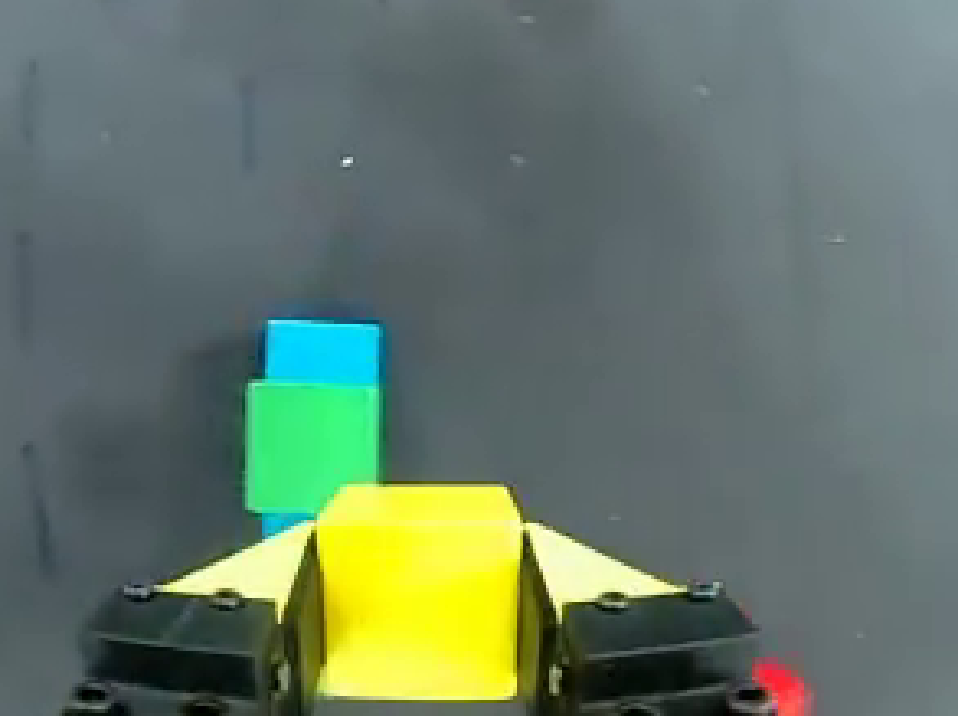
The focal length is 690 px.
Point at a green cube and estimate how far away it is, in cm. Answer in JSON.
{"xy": [308, 429], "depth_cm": 15.1}
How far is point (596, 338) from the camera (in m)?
0.217
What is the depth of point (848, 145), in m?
0.233
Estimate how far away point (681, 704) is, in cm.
6.3
